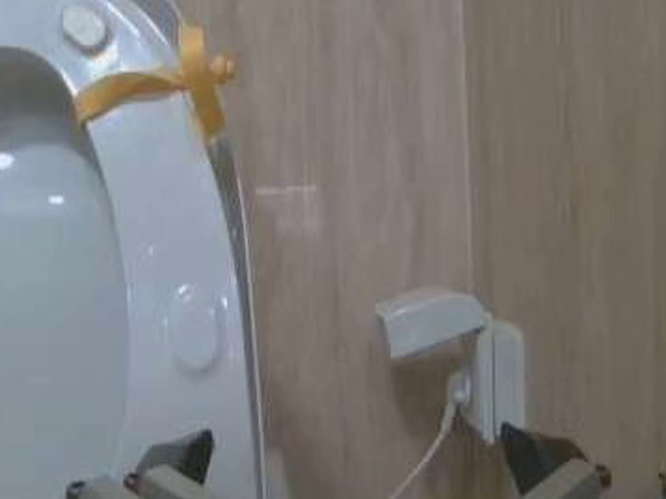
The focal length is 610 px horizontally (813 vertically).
The depth at the spot at column 652, row 47 is 0.440 meters.
The depth of the spot at column 129, row 298 is 0.394 meters.
The distance between the lens and the spot at column 652, row 375 is 0.453 meters.
The camera sees the spot at column 179, row 241 at a depth of 0.408 meters.
The camera is separated from the spot at column 183, row 313 by 0.390 meters.
